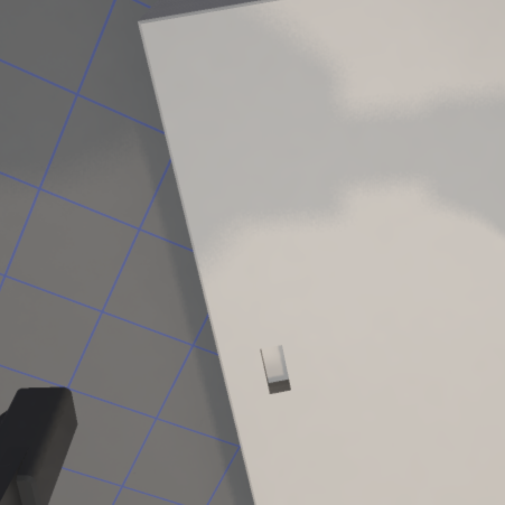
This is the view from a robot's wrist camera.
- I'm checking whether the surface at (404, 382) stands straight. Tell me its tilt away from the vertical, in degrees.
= 90
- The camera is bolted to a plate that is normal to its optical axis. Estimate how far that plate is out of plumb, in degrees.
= 67
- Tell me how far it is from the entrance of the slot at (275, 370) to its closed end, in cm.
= 0.5
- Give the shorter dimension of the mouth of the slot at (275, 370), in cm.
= 0.5
